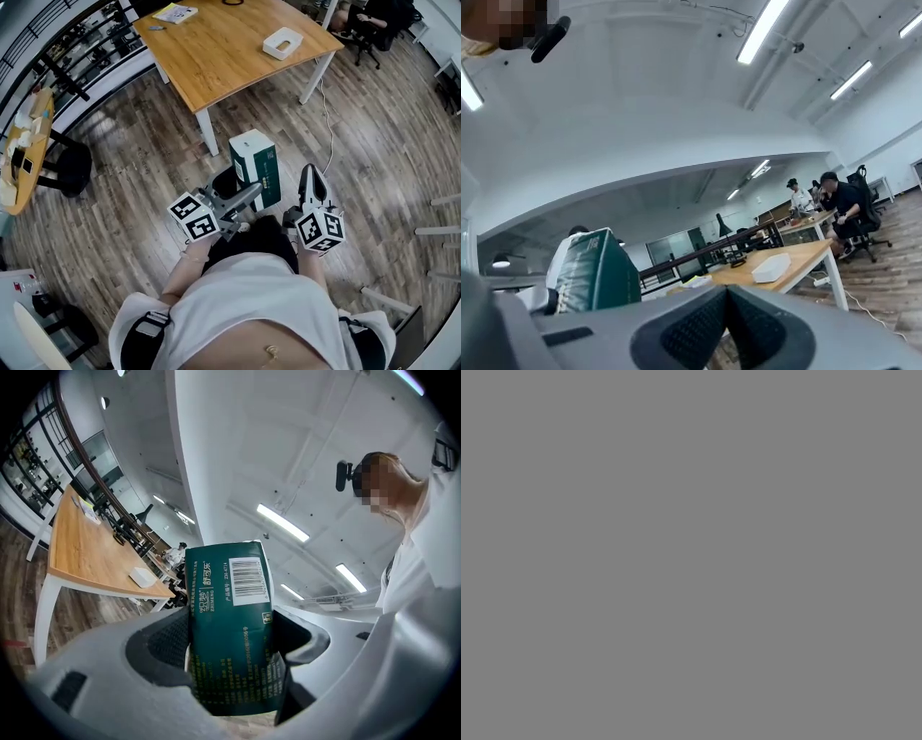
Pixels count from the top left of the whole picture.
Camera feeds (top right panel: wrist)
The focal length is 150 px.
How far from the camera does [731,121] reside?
2793mm

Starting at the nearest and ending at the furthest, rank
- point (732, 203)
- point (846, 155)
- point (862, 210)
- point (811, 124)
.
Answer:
point (862, 210) → point (846, 155) → point (811, 124) → point (732, 203)

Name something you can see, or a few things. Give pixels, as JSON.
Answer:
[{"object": "packet", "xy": [595, 270]}]

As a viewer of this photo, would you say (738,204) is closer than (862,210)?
No

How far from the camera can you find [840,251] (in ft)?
4.557

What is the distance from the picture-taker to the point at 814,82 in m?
2.535

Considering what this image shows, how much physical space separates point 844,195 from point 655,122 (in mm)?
2864

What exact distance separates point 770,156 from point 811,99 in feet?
7.514

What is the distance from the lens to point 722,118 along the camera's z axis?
9.132 ft

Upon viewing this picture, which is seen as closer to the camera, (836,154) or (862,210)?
(862,210)

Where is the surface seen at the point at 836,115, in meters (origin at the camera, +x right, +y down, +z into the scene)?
(4.032, -2.240, 3.084)

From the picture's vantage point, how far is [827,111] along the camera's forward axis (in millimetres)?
3176

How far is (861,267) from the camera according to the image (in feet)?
2.854

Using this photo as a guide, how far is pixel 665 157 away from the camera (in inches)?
84.86

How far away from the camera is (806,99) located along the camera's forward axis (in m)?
2.994

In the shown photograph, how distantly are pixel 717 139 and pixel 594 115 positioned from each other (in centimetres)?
198.7

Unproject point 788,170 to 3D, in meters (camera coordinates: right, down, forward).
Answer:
(3.677, -0.667, 5.062)

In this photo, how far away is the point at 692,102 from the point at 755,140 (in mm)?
1391
